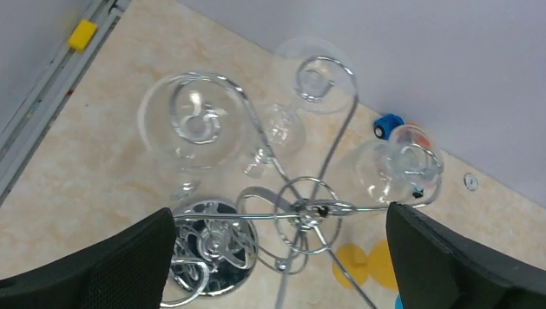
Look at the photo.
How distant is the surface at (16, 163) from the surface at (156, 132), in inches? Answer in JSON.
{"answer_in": 15.0}
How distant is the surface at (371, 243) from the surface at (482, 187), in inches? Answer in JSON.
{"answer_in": 13.6}
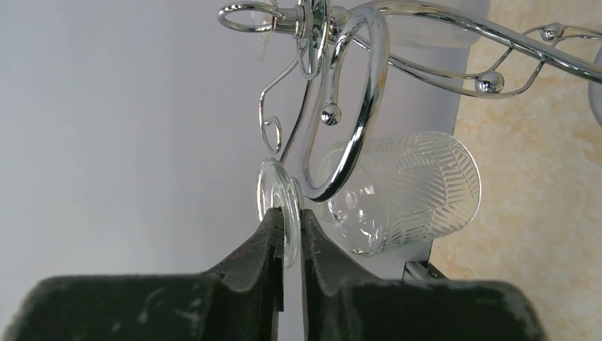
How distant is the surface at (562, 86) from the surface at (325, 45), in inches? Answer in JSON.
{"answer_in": 13.3}
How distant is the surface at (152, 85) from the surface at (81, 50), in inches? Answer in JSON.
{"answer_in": 3.9}
